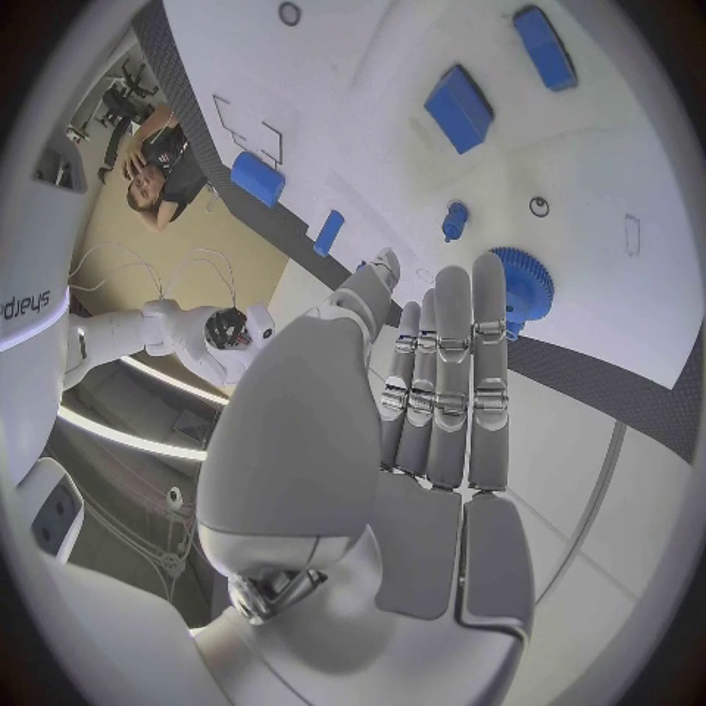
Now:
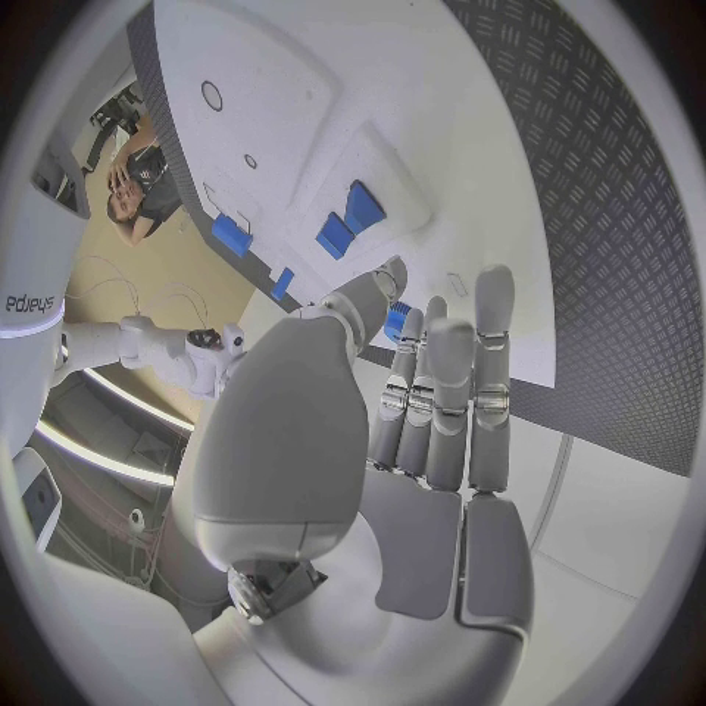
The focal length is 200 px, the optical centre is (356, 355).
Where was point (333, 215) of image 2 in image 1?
[457, 75]
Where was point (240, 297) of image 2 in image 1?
[270, 271]
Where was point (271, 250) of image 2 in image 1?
[312, 188]
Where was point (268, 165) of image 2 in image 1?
[321, 9]
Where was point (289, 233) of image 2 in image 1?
[343, 148]
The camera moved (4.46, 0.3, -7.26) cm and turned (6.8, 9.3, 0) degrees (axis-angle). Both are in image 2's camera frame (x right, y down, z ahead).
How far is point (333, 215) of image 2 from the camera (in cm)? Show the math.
Match in image 1: (457, 75)
Lens distortion: too large to triangulate
Depth by eye ≈ 12.6 cm
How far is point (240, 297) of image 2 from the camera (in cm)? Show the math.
Match in image 1: (270, 271)
Lens distortion: too large to triangulate
Depth by eye ≈ 196.6 cm
